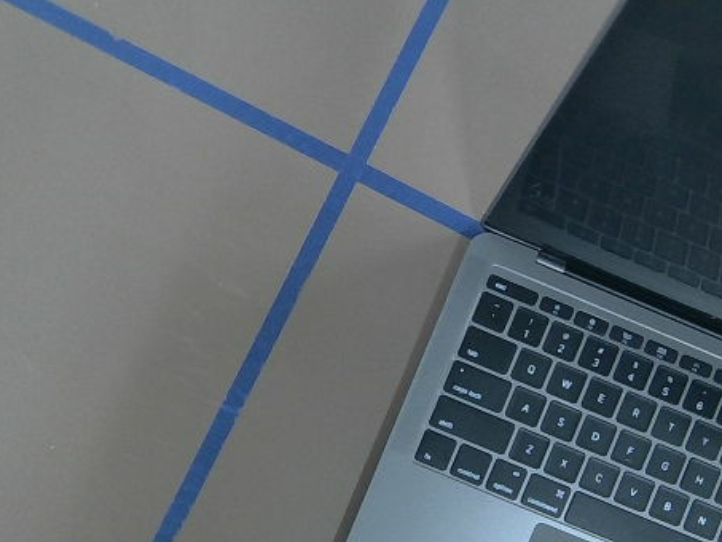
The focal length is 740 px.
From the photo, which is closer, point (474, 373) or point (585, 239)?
point (585, 239)

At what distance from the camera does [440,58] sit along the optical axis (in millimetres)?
379

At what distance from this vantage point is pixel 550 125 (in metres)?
0.268

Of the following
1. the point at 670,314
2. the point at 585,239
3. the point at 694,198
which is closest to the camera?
the point at 694,198

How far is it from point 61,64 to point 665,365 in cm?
34.2

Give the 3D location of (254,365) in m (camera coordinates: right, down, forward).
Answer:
(-0.054, 0.049, 0.380)

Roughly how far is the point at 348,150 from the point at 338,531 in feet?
0.641

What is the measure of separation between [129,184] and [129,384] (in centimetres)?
10.2

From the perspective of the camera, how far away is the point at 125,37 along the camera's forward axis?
38.7 centimetres

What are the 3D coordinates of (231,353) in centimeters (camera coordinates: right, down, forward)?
(-6.6, 4.2, 38.1)

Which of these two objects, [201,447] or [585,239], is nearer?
[585,239]

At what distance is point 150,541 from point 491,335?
20.4cm

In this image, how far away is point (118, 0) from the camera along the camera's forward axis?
387 mm

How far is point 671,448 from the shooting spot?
1.195ft

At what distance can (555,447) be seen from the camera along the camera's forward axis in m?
0.366

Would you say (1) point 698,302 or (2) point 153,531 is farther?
(2) point 153,531

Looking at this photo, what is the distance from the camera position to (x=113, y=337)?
384 mm

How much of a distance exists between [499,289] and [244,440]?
151 mm

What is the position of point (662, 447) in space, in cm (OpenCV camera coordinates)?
(15.3, 9.0, 36.4)

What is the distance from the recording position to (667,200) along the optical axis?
287 millimetres

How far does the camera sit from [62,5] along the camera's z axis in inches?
15.29

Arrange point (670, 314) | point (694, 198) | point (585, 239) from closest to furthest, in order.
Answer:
point (694, 198) < point (585, 239) < point (670, 314)

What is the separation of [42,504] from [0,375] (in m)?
0.069
